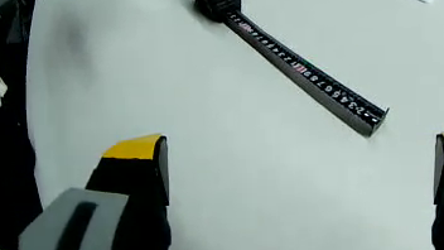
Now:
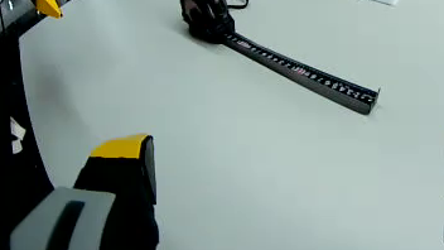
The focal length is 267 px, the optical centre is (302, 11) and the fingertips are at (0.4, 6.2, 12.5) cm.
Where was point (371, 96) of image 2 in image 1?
[376, 116]
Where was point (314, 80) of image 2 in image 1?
[314, 83]
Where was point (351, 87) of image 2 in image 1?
[355, 99]
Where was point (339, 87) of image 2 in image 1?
[341, 97]
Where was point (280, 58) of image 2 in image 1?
[281, 49]
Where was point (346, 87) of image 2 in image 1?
[349, 98]
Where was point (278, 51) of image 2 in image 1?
[280, 40]
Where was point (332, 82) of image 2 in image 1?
[334, 89]
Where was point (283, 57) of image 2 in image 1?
[284, 48]
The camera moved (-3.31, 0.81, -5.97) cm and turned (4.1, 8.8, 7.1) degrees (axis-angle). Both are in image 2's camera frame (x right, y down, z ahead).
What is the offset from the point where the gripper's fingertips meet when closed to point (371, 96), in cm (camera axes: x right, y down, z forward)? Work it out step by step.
Match in image 1: (376, 116)
Lens distortion: large, but it mostly cancels out here
Without the rotation = (376, 116) rotated by (-4.1, -8.8, -7.1) degrees = (348, 127)
Parallax in y = 127 - 96 = 31 px
Pixels from centre = 127 - 11 = 116 px
Depth = (focal length * move down - pixels from centre * move ahead) / parallax = (267 * 0.81 - 116 * (-5.97)) / 31 = (216.27 - (-692.52)) / 31 = 908.79 / 31 = 29.3 cm
Right of the camera: about 8.0 cm
Down from the camera: about 9.9 cm
Offset = (right, down, depth) - fingertips = (8.0, 9.9, 29.3) - (0.4, 6.2, 12.5) = (7.6, 3.7, 16.8) cm
Between the fingers? no
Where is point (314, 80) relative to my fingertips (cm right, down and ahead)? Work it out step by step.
Match in image 1: (314, 83)
Lens distortion: small
Without the rotation = (314, 83) rotated by (-4.1, -8.8, -7.1) degrees = (283, 105)
Parallax in x = 283 - 314 = -31 px
Pixels from centre = 283 - 302 = -19 px
Depth = (focal length * move right - pixels from centre * move ahead) / parallax = (267 * (-3.31) - (-19) * (-5.97)) / (-31) = (-883.77 - 113.43) / (-31) = -997.2 / (-31) = 32.2 cm
Right of the camera = (x - centre x) * depth / focal length = (314 - 302) * 32.2 / 267 = 1.4 cm
Down from the camera = (y - centre y) * depth / focal length = (80 - 11) * 32.2 / 267 = 8.3 cm
Offset = (right, down, depth) - fingertips = (1.4, 8.3, 32.2) - (0.4, 6.2, 12.5) = (1.0, 2.1, 19.7) cm
Between the fingers? no
